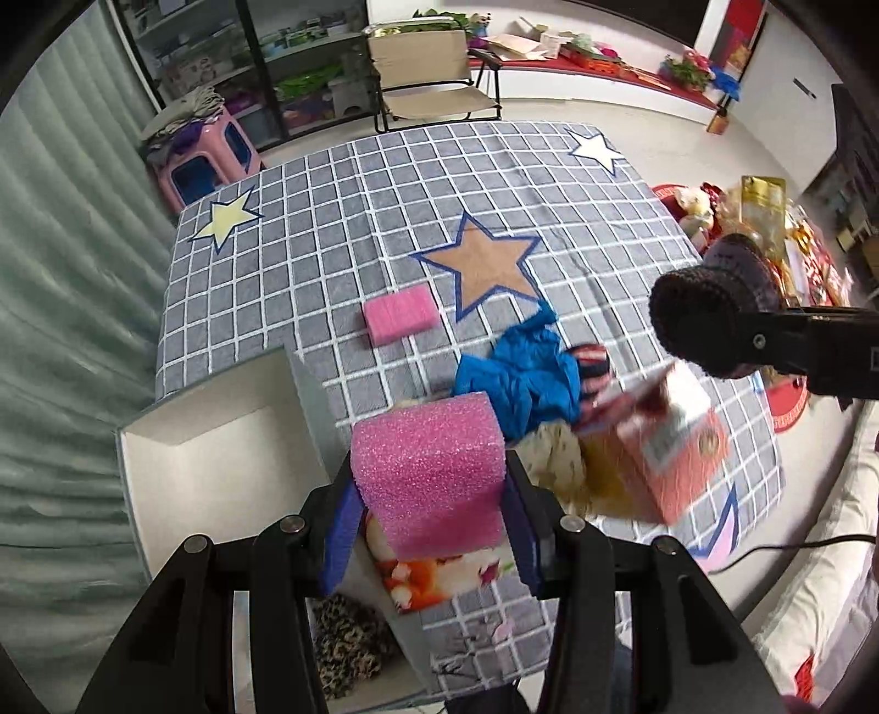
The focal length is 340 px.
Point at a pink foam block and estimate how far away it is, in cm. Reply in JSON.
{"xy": [428, 467], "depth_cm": 9.3}
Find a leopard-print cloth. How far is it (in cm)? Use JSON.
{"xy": [352, 645], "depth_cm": 20.2}
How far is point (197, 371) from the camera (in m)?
0.32
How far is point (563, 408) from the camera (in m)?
0.24
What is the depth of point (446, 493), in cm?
9.9
